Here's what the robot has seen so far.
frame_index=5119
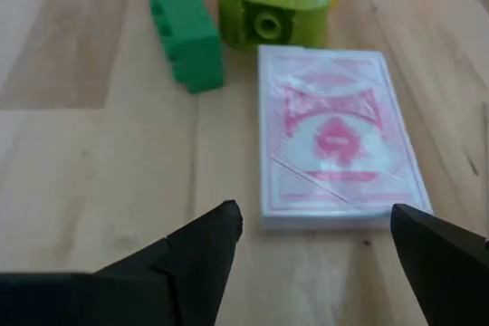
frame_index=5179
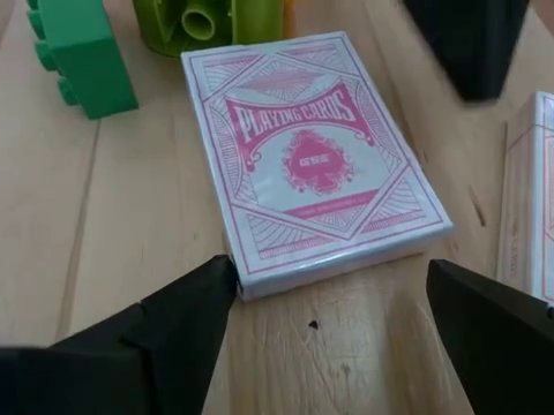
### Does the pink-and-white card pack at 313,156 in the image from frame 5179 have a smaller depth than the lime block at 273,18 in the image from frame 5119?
yes

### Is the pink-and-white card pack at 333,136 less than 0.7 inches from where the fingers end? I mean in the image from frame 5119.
no

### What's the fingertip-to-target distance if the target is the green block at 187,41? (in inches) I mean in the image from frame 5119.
3.6 inches

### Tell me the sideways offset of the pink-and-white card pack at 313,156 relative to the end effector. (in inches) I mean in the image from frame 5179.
left 0.2 inches

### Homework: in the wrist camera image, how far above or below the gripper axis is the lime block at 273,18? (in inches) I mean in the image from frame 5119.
up 2.9 inches

